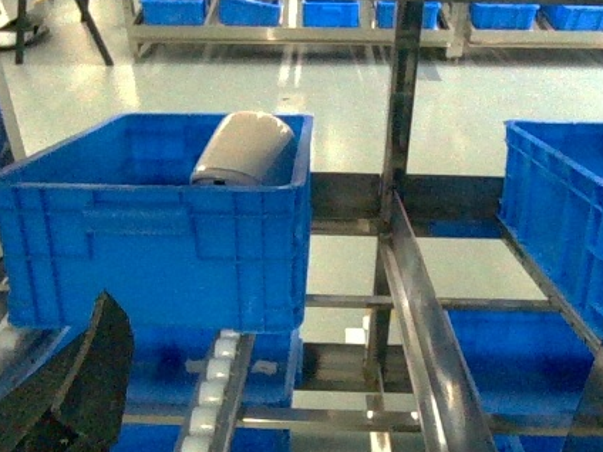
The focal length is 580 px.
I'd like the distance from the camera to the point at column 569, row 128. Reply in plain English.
It's roughly 91.6 cm from the lens.

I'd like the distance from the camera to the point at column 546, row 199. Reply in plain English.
It's roughly 75.4 cm from the lens.

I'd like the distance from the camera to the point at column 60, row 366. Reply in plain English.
It's roughly 8.4 cm from the lens.

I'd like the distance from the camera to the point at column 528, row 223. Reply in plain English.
It's roughly 83.0 cm from the lens.

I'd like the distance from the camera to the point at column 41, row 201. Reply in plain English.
It's roughly 56.8 cm from the lens.

